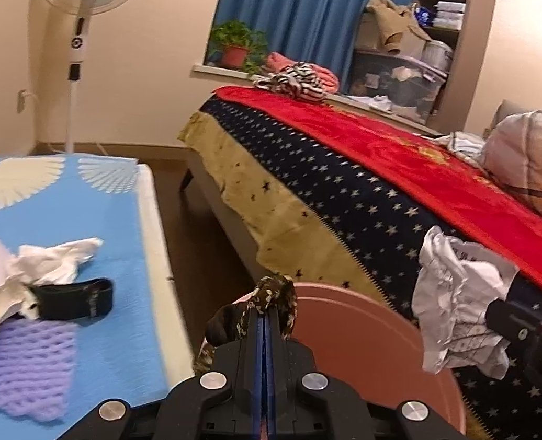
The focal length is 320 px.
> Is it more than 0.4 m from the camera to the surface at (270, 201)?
yep
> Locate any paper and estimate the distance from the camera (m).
(458, 309), 0.166 m
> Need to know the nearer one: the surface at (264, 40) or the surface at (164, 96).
the surface at (164, 96)
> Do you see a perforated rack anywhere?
nope
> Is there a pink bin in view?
yep
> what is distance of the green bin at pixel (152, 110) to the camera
not in view
